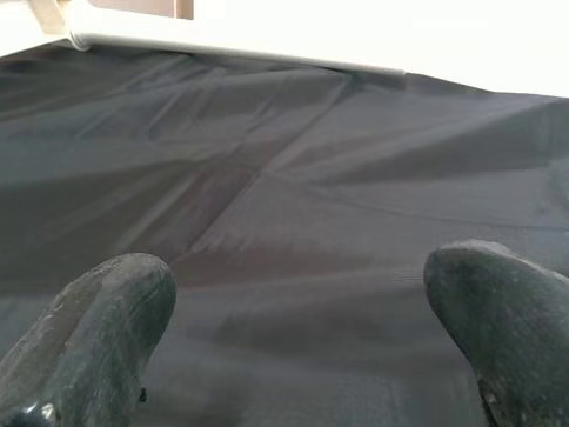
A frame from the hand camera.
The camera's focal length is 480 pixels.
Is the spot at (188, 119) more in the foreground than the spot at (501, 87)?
Yep.
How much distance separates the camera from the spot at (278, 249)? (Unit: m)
0.261 m.
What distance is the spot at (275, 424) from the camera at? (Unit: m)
0.169 m.
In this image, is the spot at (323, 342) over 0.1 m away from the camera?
Yep.
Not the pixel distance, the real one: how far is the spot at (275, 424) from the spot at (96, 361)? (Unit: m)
0.119 m.
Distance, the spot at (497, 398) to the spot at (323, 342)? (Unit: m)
0.129 m.
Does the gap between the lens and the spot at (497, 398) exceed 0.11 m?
Nope.
